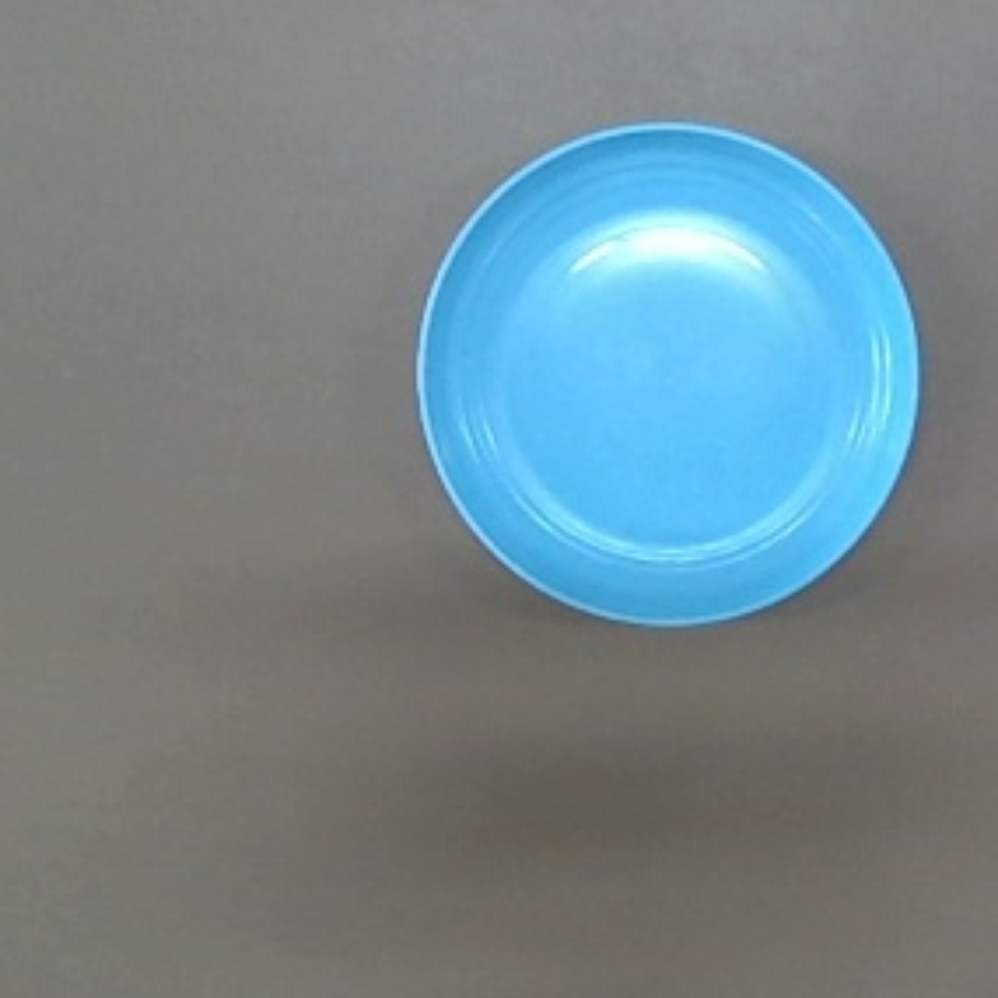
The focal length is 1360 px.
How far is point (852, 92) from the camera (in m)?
0.535
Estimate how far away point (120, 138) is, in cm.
54.1
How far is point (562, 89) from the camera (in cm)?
53.6
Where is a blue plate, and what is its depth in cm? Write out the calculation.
Pixel: (667, 337)
Edge pixels: (668, 124), (668, 625)
Size in the image = 625 - 124 = 501 px
True size ≈ 19.7 cm
Distance from the camera = focal length × true size / size in the image = 1360 × 19.7 / 501 = 53.5 cm
